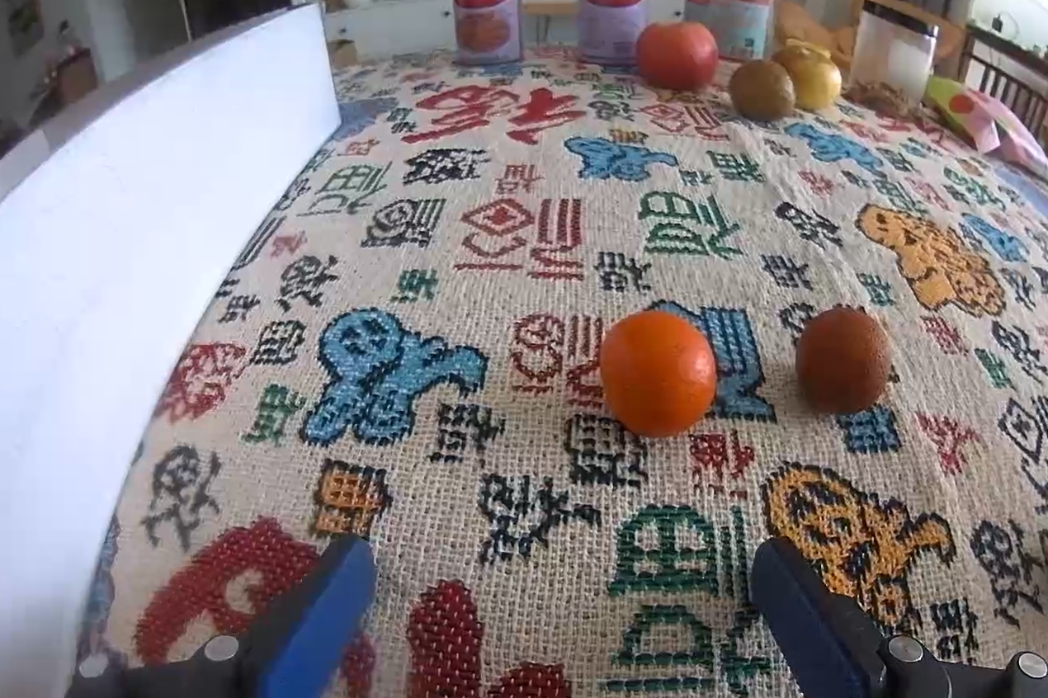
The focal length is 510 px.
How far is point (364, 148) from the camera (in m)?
0.27
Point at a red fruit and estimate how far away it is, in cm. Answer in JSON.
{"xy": [678, 51], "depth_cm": 31.2}
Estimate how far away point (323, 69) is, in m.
0.26
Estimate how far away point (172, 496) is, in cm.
12.4
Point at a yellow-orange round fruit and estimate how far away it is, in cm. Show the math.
Location: (655, 365)
Opposite edges: (648, 310), (669, 435)
Size in pixels = sqrt((669 - 648)**2 + (435 - 310)**2) = 127 px
Real size ~ 3.2 cm
Depth = focal length * real size / size in pixels = 510 * 3.2 / 127 = 12.9 cm
